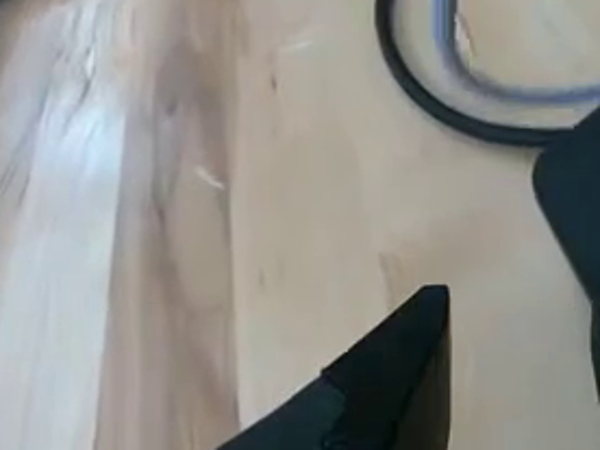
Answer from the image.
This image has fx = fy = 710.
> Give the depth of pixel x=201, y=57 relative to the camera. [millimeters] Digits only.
304
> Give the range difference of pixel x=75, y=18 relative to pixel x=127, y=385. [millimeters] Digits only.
164
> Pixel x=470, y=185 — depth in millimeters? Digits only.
194
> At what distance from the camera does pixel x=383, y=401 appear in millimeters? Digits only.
70
